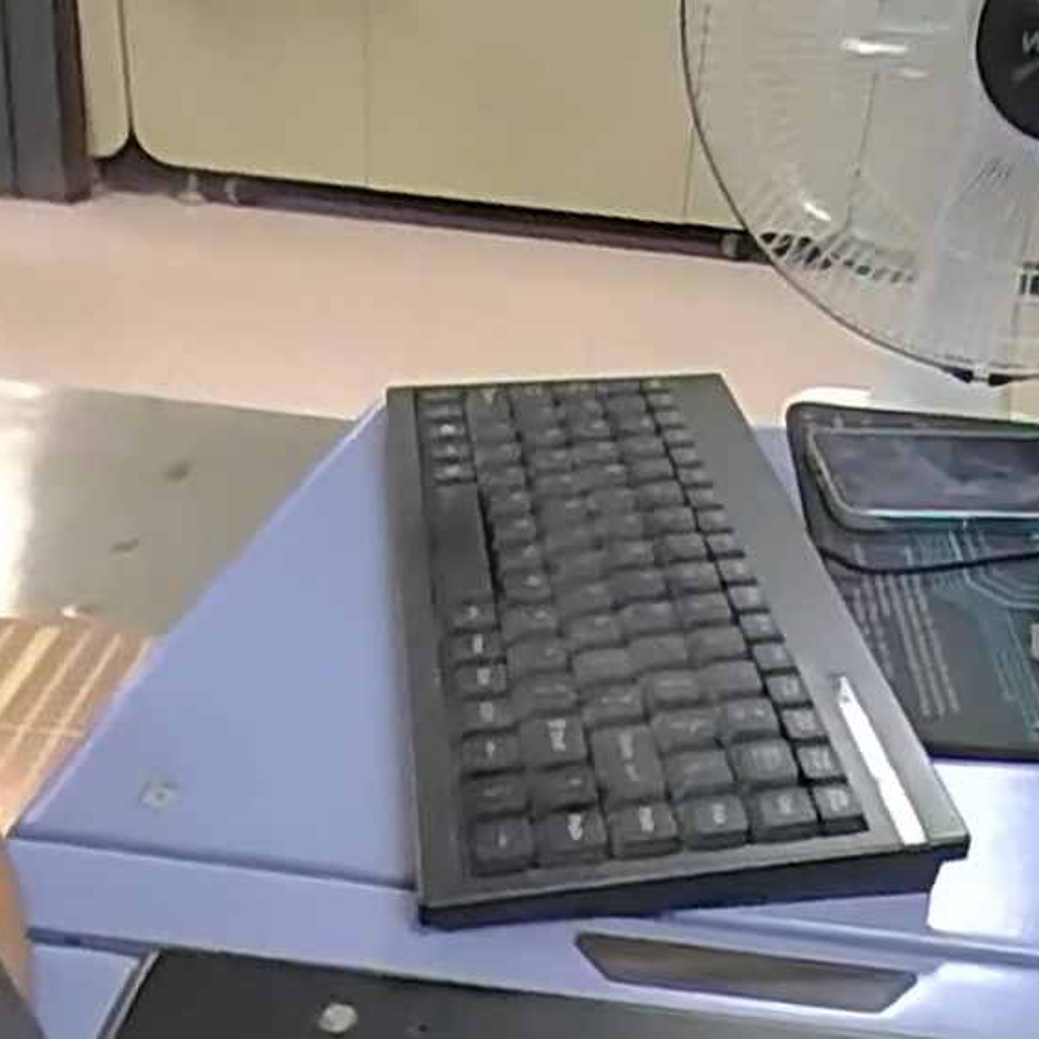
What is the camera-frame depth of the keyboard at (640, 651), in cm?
47.3
